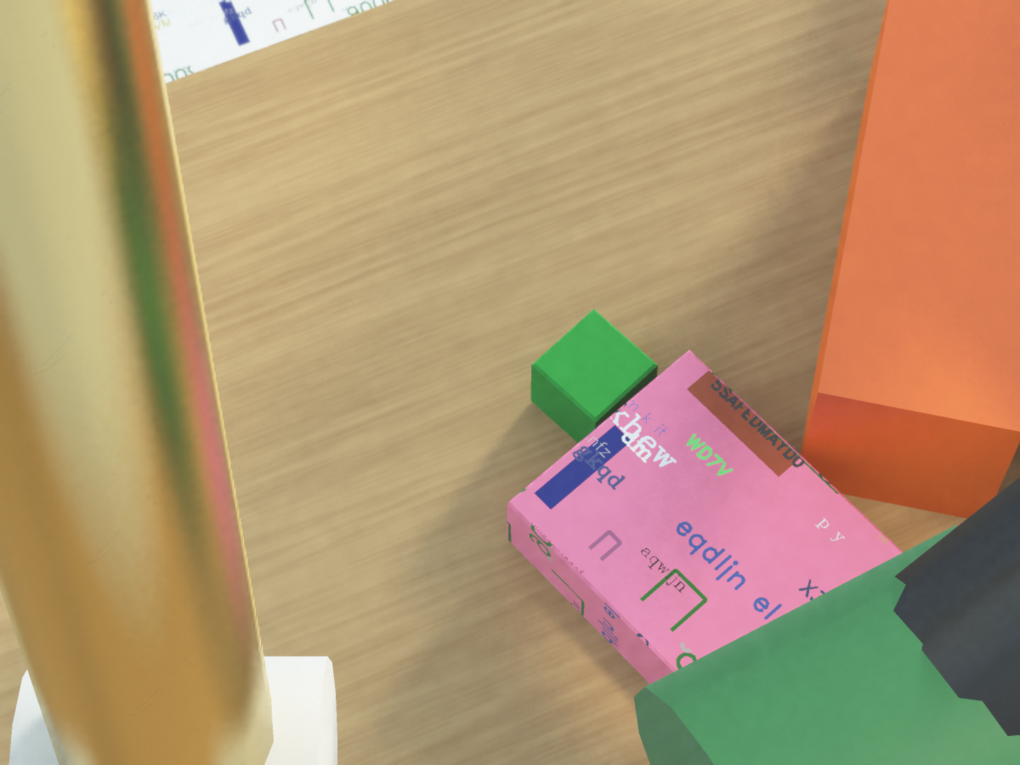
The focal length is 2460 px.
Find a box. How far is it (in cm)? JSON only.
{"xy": [688, 524], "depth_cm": 69.1}
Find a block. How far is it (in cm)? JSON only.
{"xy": [589, 376], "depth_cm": 71.3}
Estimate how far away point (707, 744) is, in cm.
48.6
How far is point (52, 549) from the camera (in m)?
0.423
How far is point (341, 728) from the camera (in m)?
0.695
